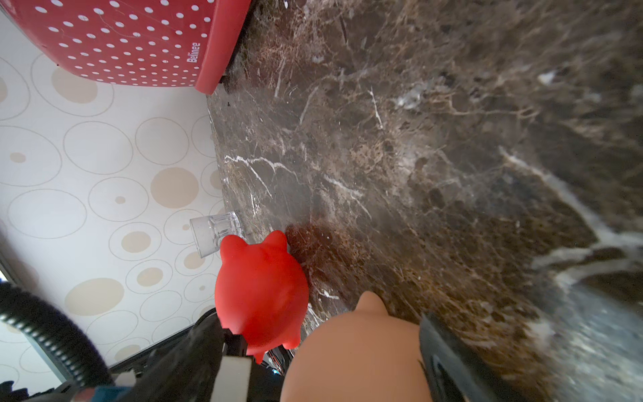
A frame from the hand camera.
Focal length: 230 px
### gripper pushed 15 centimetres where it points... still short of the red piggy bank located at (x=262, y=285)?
no

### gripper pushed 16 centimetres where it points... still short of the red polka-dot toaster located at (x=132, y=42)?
yes

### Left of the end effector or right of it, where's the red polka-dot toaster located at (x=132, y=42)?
left

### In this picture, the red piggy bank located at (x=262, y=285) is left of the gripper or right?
left

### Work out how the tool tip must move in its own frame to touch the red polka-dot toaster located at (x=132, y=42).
left 19.6 centimetres, up 12.0 centimetres and forward 21.1 centimetres

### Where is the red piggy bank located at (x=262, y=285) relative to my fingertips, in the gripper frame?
left 6.1 centimetres, down 8.9 centimetres and forward 10.7 centimetres

